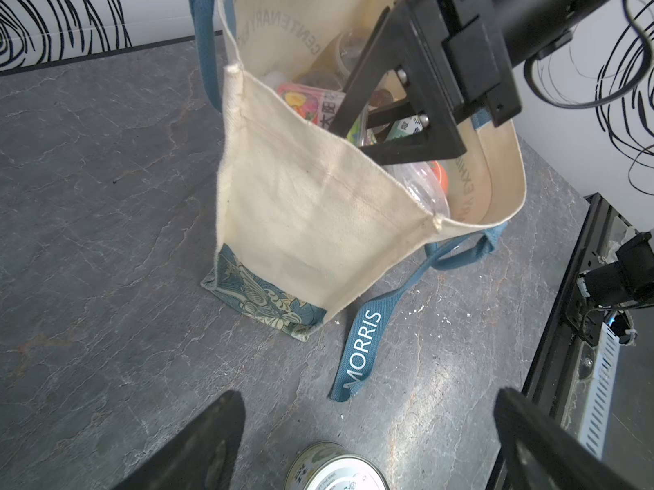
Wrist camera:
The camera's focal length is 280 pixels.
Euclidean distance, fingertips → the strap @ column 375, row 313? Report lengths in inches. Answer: 9.0 inches
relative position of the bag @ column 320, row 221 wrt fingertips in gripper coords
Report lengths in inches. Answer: left 1.1 inches, up 1.0 inches, forward 3.6 inches
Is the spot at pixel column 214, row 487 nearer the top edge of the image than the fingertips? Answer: no
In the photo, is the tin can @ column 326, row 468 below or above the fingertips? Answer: below
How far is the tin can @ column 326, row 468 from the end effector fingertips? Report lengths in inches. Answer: 6.0 inches
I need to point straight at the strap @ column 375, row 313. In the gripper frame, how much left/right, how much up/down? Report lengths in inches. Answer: right 0.3 inches, down 4.8 inches
